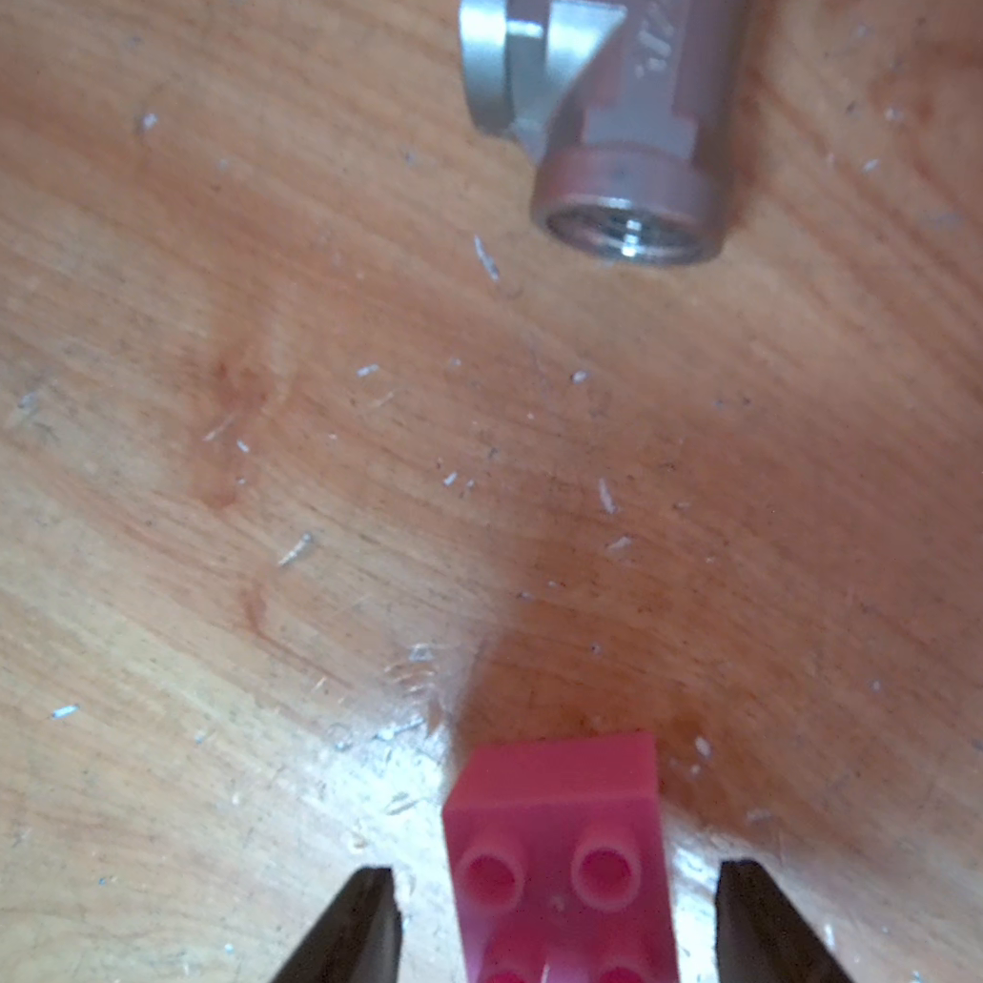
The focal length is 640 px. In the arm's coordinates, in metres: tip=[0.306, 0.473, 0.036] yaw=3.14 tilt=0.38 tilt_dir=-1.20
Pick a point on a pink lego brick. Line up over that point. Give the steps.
Pink lego brick: at (563, 888)
Going straight down, the gripper lands at: (561, 900)
Gap right in the picture ≈ 0.001 m
Gap up in the picture ≈ 0.006 m
Picture right, in the arm's axes = (cos(yaw), sin(yaw)) = (cos(3.14), sin(3.14)) = (-1.000, 0.002)
Picture up, in the arm's axes = (-sin(yaw), cos(yaw)) = (-0.002, -1.000)
Move = gap right × picture right + gap up × picture up = 0.001 × (-1.000, 0.002) + 0.006 × (-0.002, -1.000) = (-0.001, -0.006) m
Goal = tip + move = (0.306, 0.473) + (-0.001, -0.006) = (0.305, 0.467) m
Distance to move = √((-0.001)² + (-0.006)²) = 0.006 m
Lined up before moving (within 0.02 m)? 0.006 < 0.02, so yes
